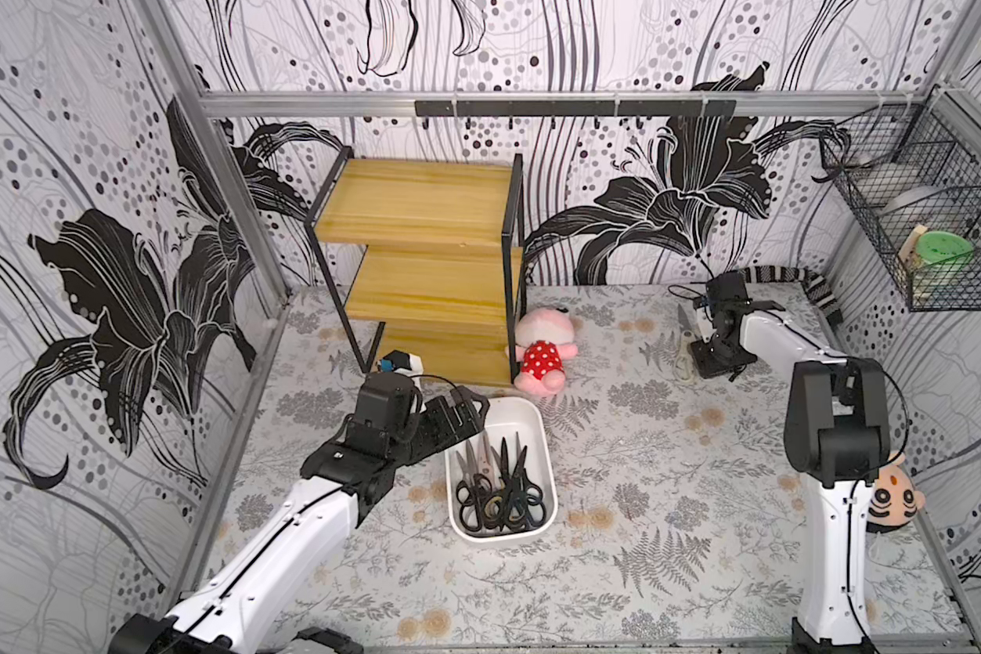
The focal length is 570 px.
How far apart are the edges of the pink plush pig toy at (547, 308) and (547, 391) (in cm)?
16.4
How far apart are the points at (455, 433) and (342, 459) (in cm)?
16.7
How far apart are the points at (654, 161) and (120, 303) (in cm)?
88.6
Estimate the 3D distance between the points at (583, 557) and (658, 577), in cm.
11.4
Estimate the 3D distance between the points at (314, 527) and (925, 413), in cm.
98.0
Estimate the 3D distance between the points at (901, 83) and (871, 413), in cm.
63.5
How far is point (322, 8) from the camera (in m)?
0.84
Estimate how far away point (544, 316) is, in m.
1.07
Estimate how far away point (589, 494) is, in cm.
93.4
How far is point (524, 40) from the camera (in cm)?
88.3
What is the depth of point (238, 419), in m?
1.09
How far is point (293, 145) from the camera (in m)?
1.01
